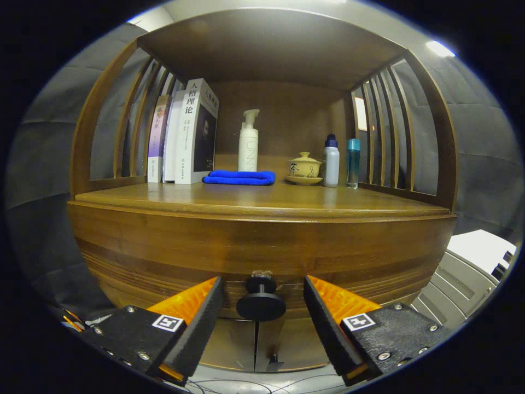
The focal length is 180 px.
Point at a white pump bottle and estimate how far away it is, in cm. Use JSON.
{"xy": [248, 141], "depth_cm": 37.2}
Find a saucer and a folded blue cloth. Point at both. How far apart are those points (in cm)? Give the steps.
Saucer: pixel (304, 181), depth ≈ 38.0 cm
Folded blue cloth: pixel (239, 177), depth ≈ 35.3 cm
Gap in the image plane ≈ 13.8 cm
Depth gap = 38.0 − 35.3 = 2.7 cm
Straight-line distance = √(gap in the image plane² + depth gap²) = √(13.8² + 2.7²) = 14.1 cm
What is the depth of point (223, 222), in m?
0.14
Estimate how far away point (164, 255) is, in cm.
14.3
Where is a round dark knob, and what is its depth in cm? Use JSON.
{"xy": [261, 300], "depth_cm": 11.1}
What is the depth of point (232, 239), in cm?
14.0
